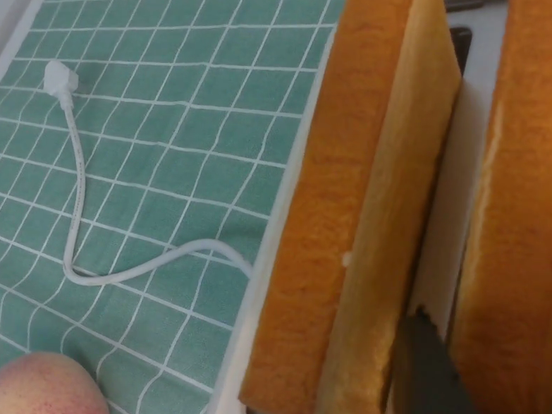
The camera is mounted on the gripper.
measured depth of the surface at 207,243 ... 45 cm.
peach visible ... Yes.
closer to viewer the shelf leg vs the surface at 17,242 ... Not visible.
